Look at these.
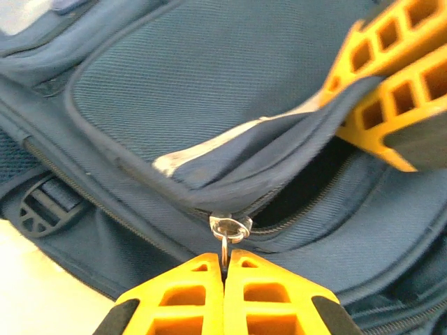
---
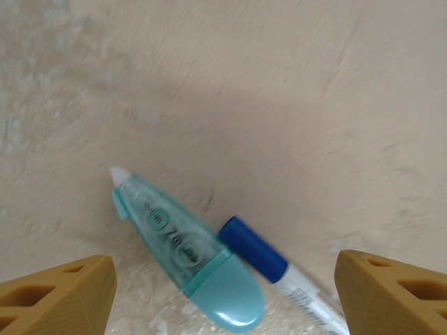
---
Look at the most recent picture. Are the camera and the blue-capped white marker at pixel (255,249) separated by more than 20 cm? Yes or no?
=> no
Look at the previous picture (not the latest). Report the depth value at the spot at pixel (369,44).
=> The depth is 8.1 cm.
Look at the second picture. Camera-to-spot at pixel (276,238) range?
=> Approximately 13.7 cm.
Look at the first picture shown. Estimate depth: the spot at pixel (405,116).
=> 6.7 cm, roughly.
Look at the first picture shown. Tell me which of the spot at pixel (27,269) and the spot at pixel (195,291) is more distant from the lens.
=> The spot at pixel (27,269) is more distant.
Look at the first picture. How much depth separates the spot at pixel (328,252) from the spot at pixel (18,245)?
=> Roughly 7.3 cm.
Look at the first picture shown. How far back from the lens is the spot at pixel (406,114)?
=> Roughly 6.7 cm.
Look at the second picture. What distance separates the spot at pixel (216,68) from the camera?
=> 14.3 cm or so.
